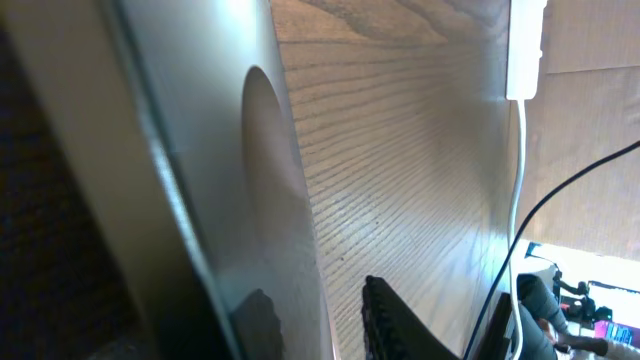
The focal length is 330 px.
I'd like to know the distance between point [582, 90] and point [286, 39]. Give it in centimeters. 81.7 cm
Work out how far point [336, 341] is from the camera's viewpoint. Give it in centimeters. 14.8 cm
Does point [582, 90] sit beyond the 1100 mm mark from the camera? No
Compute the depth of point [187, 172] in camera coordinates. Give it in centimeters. 8.2 cm
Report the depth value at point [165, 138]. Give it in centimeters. 7.6 cm
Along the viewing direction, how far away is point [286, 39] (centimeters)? 10.4 cm
